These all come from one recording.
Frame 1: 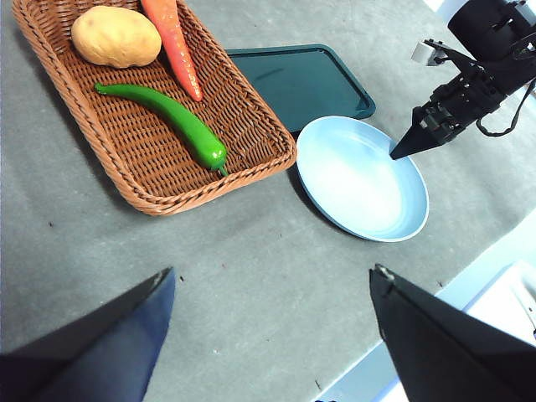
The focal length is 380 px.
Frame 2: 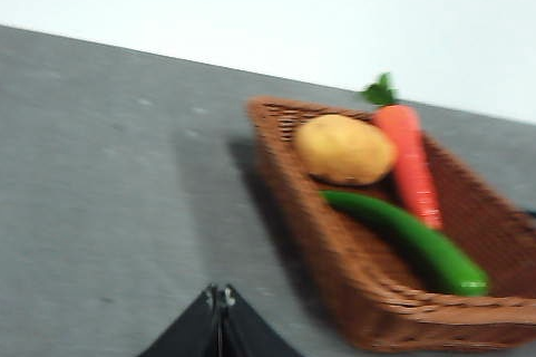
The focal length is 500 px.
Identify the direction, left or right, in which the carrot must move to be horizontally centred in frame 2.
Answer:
left
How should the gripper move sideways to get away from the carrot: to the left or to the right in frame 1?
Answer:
right
